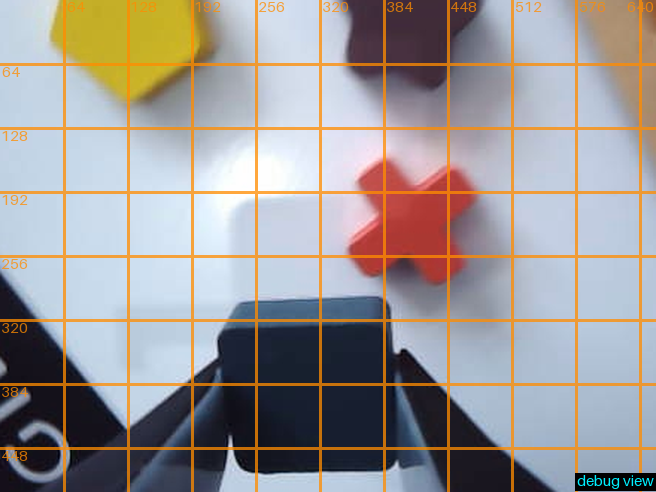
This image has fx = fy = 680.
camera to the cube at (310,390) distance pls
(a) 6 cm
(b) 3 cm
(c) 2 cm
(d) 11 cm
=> d
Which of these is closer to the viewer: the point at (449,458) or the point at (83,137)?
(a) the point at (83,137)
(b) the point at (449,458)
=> b
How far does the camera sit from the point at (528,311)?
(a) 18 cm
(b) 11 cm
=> a
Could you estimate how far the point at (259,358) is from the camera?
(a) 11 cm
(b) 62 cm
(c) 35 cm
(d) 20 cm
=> a
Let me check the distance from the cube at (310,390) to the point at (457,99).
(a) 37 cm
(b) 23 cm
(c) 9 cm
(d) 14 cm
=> c
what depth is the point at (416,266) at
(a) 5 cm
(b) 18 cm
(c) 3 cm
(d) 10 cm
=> b
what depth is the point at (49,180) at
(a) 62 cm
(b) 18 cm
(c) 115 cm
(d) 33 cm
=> b
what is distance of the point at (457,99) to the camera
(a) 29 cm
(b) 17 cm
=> b
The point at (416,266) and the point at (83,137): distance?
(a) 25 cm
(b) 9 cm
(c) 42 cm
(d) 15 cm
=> b
